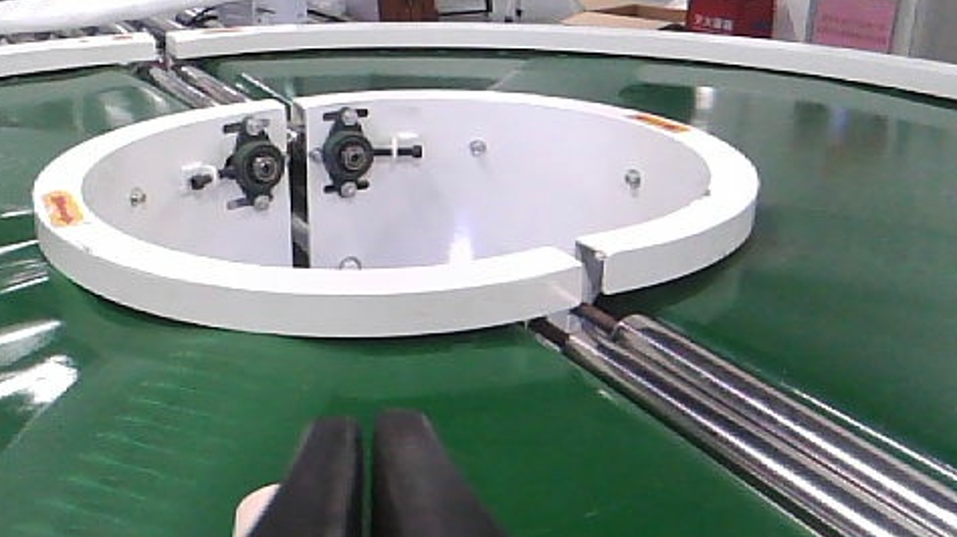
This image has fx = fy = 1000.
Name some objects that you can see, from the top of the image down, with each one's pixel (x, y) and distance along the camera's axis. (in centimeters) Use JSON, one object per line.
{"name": "black valve", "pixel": [348, 156], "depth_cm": 115.2}
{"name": "black valve", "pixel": [255, 162], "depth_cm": 109.2}

